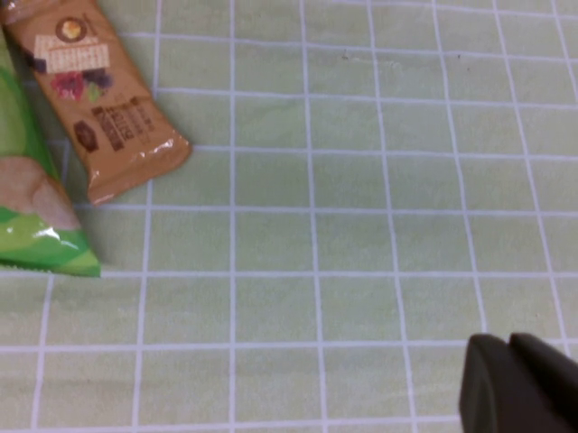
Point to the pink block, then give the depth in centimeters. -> I don't see a pink block.
